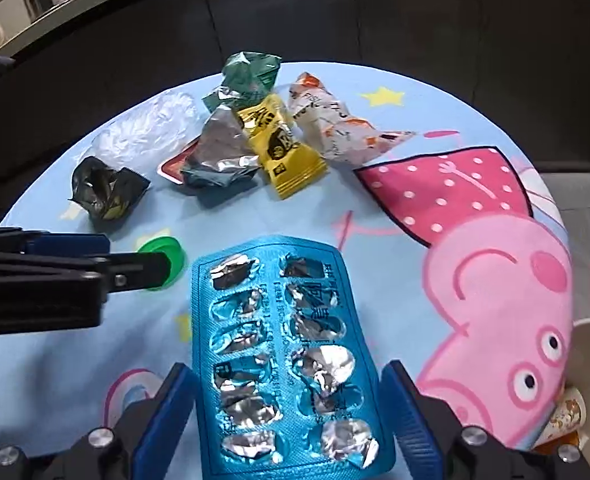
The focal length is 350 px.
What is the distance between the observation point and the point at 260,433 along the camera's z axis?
3.79 inches

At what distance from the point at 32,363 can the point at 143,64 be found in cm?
82.4

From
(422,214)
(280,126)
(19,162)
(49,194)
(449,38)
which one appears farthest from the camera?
(19,162)

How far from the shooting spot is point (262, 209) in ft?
0.777

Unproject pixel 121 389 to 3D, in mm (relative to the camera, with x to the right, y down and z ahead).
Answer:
(-94, 78, 158)

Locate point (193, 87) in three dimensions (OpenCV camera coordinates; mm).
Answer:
(-141, -219, 448)

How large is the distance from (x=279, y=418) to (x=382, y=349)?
2.81 inches

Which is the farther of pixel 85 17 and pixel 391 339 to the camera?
pixel 85 17

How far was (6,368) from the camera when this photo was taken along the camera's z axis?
0.569 ft

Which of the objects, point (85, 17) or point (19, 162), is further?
point (19, 162)

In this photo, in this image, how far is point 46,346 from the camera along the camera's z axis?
184 millimetres

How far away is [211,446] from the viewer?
96 millimetres

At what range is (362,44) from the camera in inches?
30.39

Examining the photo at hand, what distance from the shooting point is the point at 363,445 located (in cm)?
9.5

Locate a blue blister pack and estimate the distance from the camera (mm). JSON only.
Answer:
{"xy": [289, 366], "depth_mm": 110}

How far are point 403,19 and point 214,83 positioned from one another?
578 mm

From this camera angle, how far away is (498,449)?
6.1cm

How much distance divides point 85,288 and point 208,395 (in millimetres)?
59
